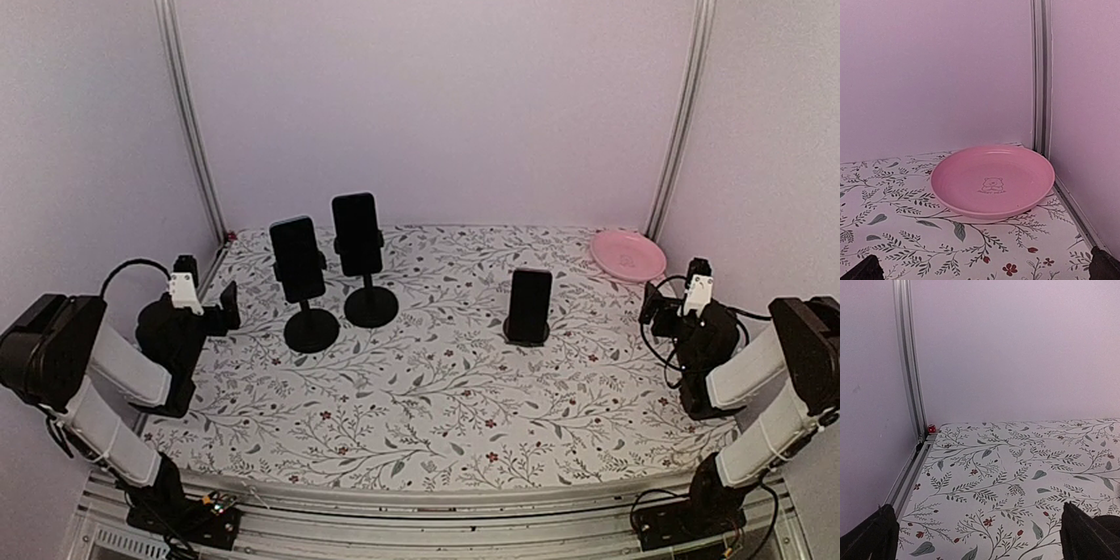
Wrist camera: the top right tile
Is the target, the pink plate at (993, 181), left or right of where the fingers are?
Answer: Right, no doubt.
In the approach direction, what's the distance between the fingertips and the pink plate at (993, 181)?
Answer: 10.9 inches from the fingertips.
